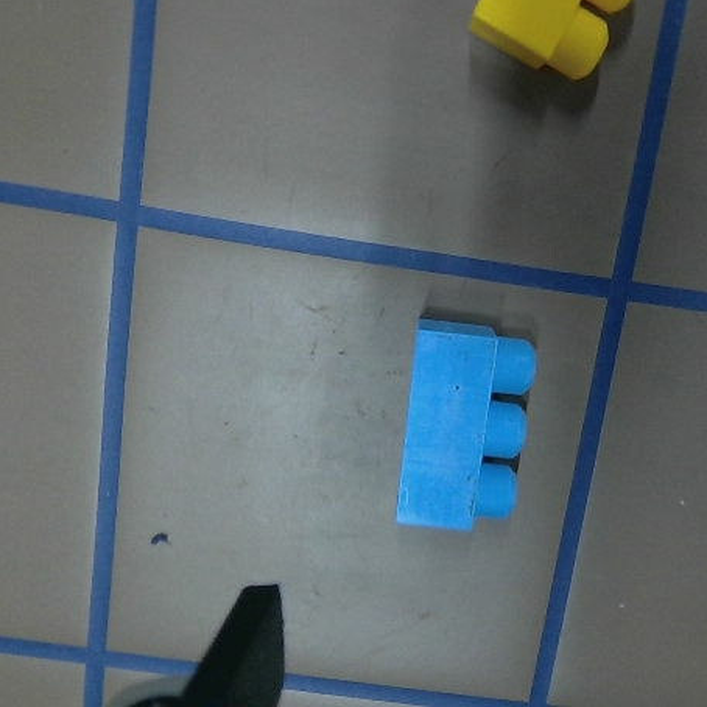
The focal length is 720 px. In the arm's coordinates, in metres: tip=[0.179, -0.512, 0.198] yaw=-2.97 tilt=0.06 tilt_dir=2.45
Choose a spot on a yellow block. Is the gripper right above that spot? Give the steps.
Yellow block: at (531, 14)
Going straight down, the gripper lands at: (465, 399)
Offset right in the image ≈ 0.029 m
Offset up in the image ≈ 0.167 m
Image right, in the arm's axes = (cos(yaw), sin(yaw)) = (cos(-2.97), sin(-2.97)) = (-0.985, -0.171)
Image up, in the arm's axes = (-sin(yaw), cos(yaw)) = (0.171, -0.985)
Move = offset right * image right + offset up * image up = 0.029 * (-0.985, -0.171) + 0.167 * (0.171, -0.985) = (0.000, -0.169) m
Goal = tip + move = (0.179, -0.512) + (0.000, -0.169) = (0.179, -0.681) m
Distance to move = sqrt(0.000^2 + (-0.169)^2) = 0.169 m
Lined up (within 0.02 m)? 0.169 >= 0.02, so no
